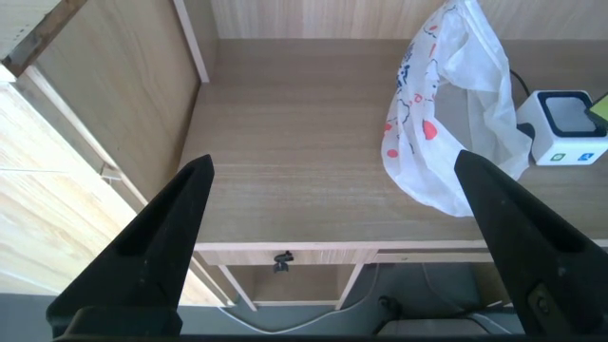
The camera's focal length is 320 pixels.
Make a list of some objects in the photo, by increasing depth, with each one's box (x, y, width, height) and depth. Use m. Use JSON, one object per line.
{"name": "white electronic device", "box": [517, 90, 91, 75], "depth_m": 0.468}
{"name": "white plastic bag", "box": [381, 0, 150, 217], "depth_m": 0.564}

